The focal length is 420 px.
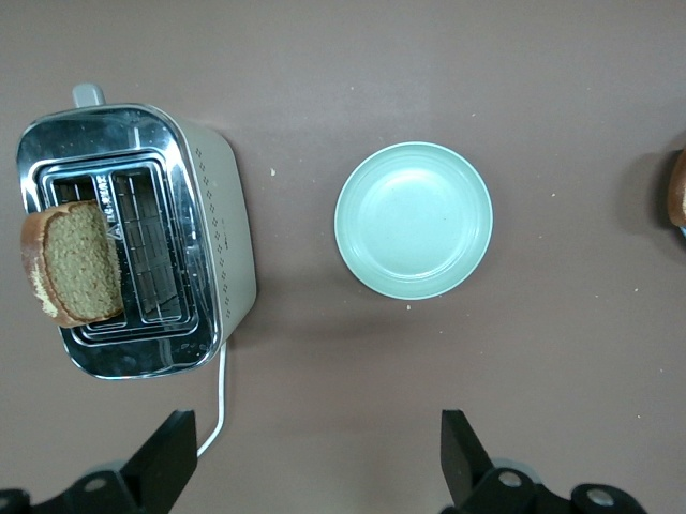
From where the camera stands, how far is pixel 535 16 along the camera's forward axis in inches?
19.61

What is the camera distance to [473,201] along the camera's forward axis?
20.62 inches

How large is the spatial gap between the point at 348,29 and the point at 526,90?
232 mm

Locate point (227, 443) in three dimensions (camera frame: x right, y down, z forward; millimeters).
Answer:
(-173, 267, 604)

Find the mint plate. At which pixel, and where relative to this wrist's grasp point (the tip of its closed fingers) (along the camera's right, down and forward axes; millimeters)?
(413, 218), offset (96, -117, 372)

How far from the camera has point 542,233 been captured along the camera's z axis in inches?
21.51

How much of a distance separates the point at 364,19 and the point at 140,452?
52.1 cm

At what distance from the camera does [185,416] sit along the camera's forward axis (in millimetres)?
141

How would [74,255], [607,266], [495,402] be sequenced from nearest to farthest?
[74,255] → [607,266] → [495,402]

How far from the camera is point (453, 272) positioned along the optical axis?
0.54 metres

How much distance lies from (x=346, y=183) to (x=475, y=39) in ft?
0.77

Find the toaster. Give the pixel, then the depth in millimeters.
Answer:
[214,245], 388 millimeters

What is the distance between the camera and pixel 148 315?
38.7cm

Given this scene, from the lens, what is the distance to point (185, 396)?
0.59m

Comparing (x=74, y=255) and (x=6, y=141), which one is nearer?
(x=74, y=255)

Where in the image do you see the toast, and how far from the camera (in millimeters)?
[74,263], 345 millimeters

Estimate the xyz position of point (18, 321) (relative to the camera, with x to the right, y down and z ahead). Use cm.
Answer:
(-45.2, 8.3, 56.8)

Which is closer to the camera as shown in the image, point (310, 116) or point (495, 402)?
point (310, 116)

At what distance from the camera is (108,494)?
10.0cm

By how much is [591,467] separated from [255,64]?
73.2cm
